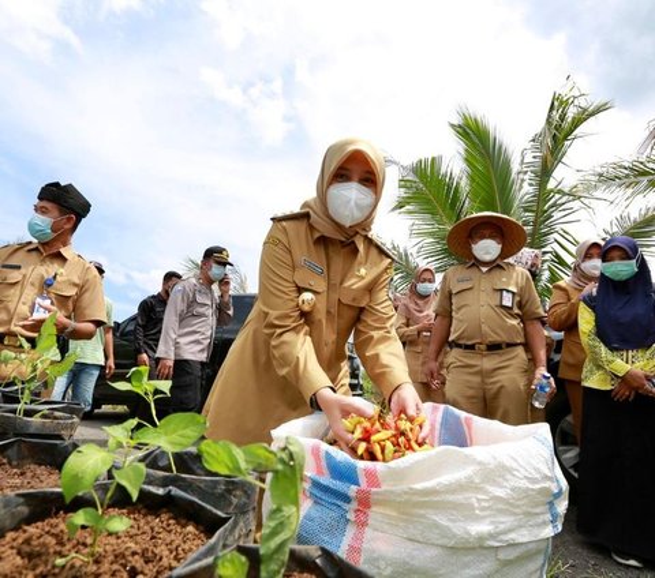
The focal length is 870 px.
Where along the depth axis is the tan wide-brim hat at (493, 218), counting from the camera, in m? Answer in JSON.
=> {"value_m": 4.345}
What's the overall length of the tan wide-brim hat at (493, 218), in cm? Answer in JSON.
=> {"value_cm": 39.9}
